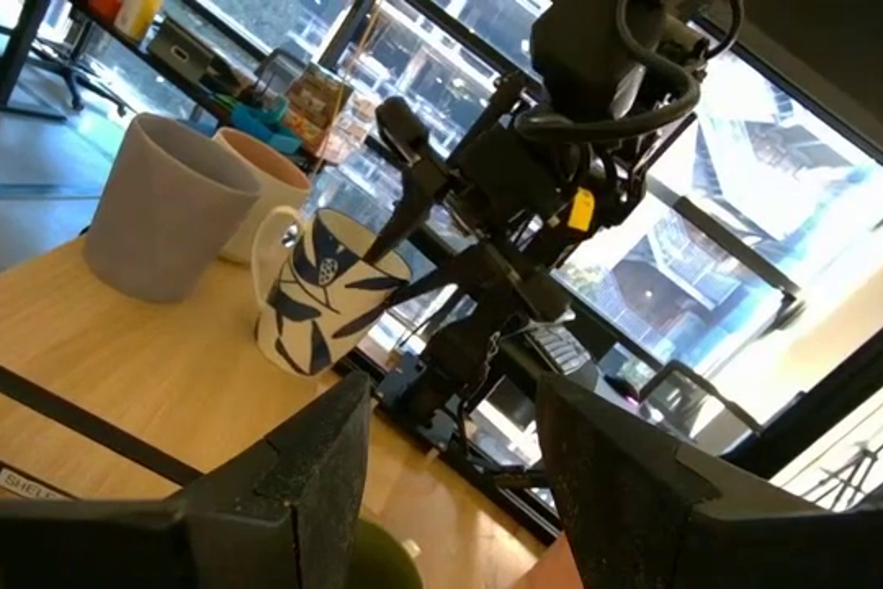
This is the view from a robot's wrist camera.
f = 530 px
[request] If the gripper visits the lavender mug located at (180, 206) and then comes home, is the homeward part of the trip rightward as seen from the wrist camera?
[reply] yes
[request] Suppose the image is mirrored top-to-bottom; is the blue-patterned mug located at (319, 308) then positioned higher in it than the lavender mug located at (180, 206)?
[reply] yes
[request] Suppose the lavender mug located at (180, 206) gets nudged to the left in the picture; would it end up more centred?
[reply] no
[request] Should a hand pushing the blue-patterned mug located at (319, 308) toward the gripper rest on its right side, camera's view?
[reply] no
